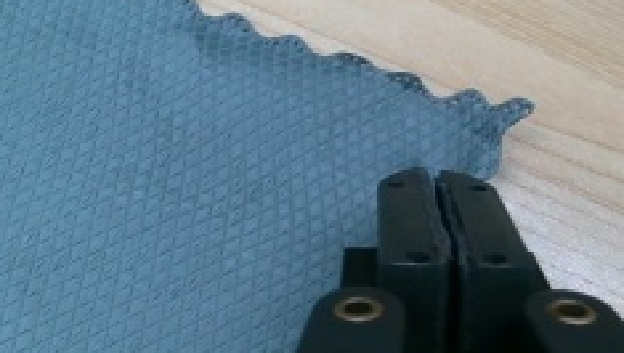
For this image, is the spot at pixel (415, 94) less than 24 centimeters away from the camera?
Yes
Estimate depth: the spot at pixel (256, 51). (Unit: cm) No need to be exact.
Roughly 12 centimeters.
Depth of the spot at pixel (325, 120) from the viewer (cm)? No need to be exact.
Roughly 11 centimeters.
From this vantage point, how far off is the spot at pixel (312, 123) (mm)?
Depth: 109 millimeters.
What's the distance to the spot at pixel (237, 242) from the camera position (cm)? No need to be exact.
About 10 centimeters.
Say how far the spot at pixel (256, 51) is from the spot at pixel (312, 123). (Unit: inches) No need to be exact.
Roughly 1 inch in a straight line.
